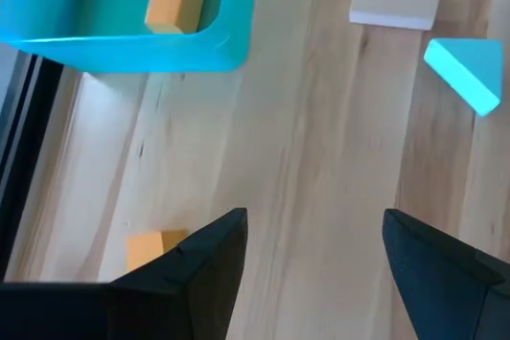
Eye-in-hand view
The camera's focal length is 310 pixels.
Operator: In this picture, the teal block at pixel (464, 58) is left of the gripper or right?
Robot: Right.
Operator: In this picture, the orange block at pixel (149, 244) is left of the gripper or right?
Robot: Left.
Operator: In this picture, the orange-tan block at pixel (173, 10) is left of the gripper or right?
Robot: Left.
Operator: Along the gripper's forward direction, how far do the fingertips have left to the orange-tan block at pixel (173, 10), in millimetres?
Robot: Around 172 mm.
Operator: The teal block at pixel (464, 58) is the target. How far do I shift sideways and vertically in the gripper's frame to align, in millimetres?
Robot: 97 mm to the right, 55 mm up.
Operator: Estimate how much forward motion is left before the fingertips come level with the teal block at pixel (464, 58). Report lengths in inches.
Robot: Around 4.3 in.
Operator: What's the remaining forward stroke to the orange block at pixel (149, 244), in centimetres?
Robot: Around 9.1 cm.
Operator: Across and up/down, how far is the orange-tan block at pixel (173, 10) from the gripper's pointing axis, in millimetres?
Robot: 104 mm to the left, 91 mm up.
